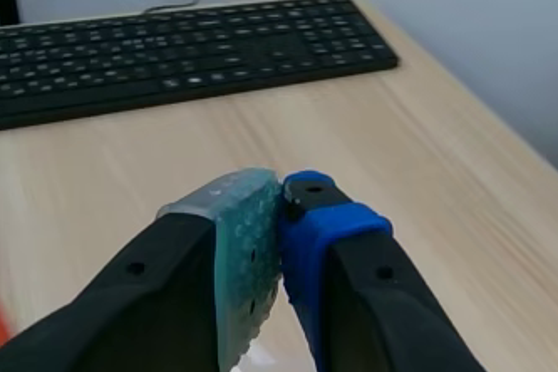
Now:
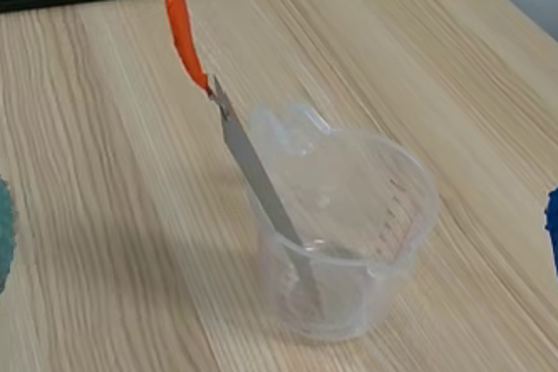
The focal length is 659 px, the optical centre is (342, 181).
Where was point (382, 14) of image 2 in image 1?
[349, 136]
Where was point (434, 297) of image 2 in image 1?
out of view
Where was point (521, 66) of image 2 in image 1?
[514, 200]
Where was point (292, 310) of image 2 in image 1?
out of view
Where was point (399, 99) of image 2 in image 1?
hidden
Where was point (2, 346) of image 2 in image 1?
out of view
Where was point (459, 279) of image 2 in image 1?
out of view
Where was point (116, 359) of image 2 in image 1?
out of view
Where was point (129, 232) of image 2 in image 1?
out of view
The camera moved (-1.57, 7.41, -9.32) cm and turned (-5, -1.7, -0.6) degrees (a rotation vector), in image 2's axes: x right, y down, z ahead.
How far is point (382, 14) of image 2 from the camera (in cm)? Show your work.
Match in image 1: (349, 136)
Lens distortion: small
With the camera's turn undone = (349, 136) rotated by (5, 1.7, 0.6) degrees = (370, 78)
Shift in y = 78 − 14 = 64 px
Pixels from centre = 78 − 181 = -103 px
Depth = (focal length × move down − pixels from centre × move ahead) / shift = (659 × 7.41 − (-103) × (-9.32)) / 64 = (4883.19 − 959.96) / 64 = 3923.23 / 64 = 61.3 cm
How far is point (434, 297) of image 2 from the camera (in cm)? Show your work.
Match in image 1: out of view, so can't triangulate
Depth ≈ 39.3 cm
